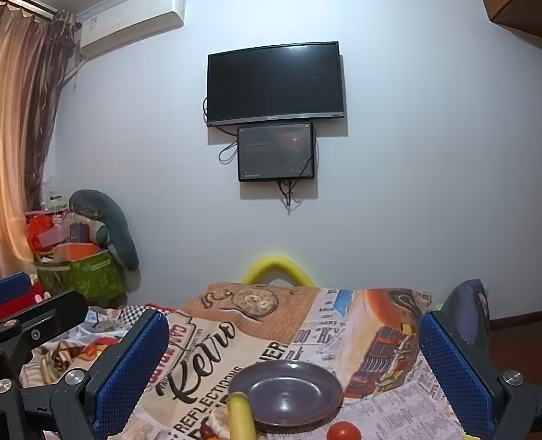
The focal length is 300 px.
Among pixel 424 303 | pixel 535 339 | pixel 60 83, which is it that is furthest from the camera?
pixel 60 83

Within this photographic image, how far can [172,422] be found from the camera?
375 mm

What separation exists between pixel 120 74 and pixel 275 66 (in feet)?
3.59

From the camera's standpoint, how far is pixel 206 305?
0.78 meters

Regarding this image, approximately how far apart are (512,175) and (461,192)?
1.327ft

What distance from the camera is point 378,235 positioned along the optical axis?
4.949 ft

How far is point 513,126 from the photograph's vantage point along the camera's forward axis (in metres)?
1.28

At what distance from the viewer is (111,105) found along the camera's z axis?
1702 millimetres

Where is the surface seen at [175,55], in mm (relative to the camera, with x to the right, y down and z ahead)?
(-610, -1029, 1594)

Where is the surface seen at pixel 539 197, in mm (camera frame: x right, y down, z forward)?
(1676, -166, 1296)

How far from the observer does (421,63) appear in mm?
1357

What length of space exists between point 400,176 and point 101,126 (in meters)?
1.91

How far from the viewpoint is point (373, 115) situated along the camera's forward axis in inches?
56.84

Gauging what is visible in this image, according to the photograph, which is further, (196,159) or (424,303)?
(196,159)

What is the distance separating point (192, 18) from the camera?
1547 mm

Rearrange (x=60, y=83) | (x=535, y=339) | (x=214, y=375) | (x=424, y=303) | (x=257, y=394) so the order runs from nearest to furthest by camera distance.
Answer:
(x=257, y=394) → (x=214, y=375) → (x=424, y=303) → (x=535, y=339) → (x=60, y=83)

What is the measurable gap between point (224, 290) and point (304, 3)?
1641 mm

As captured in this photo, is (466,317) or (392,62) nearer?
(466,317)

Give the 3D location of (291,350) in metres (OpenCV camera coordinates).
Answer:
(0.043, 0.287, 0.609)

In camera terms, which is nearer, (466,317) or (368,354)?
(368,354)

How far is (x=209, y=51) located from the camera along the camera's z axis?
1.55 m

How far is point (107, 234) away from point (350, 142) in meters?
1.49

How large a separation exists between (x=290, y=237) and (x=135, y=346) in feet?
4.95
